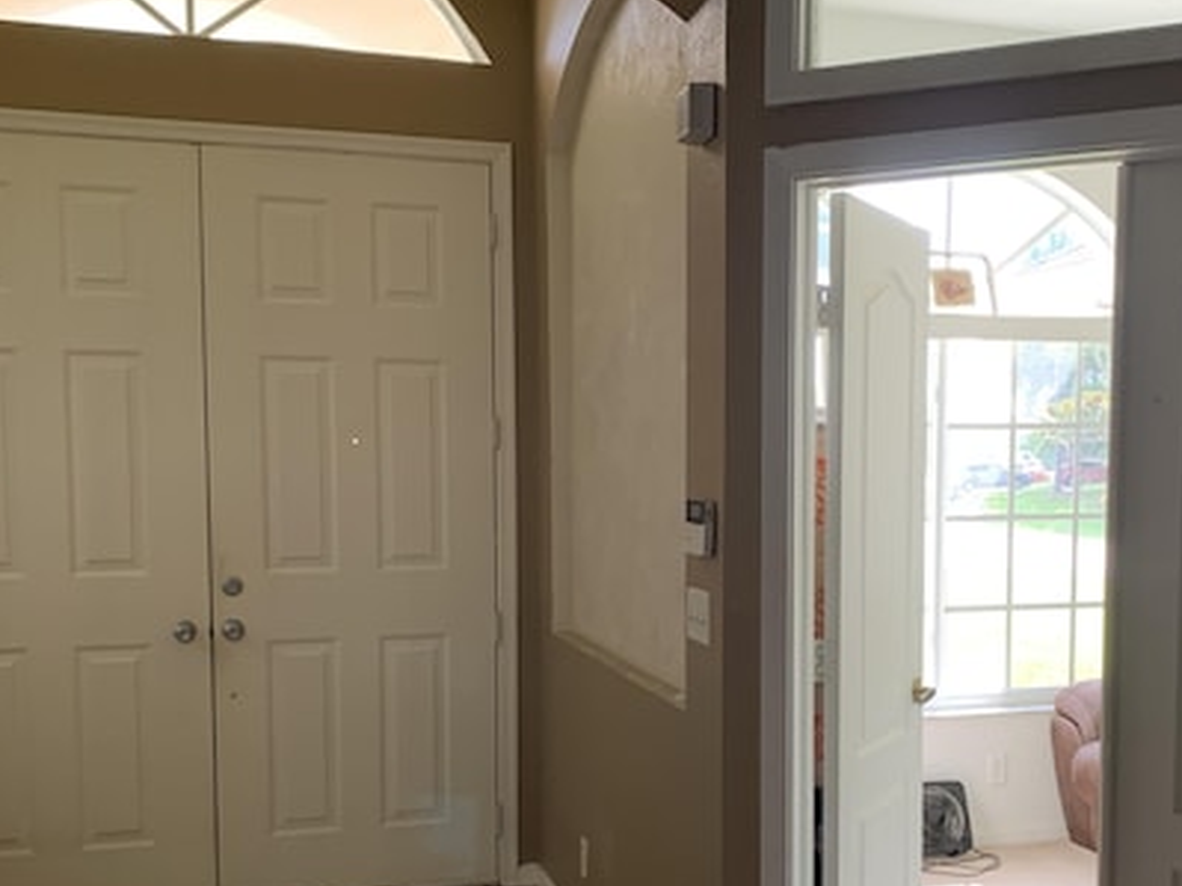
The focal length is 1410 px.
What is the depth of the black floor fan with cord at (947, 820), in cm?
501.2
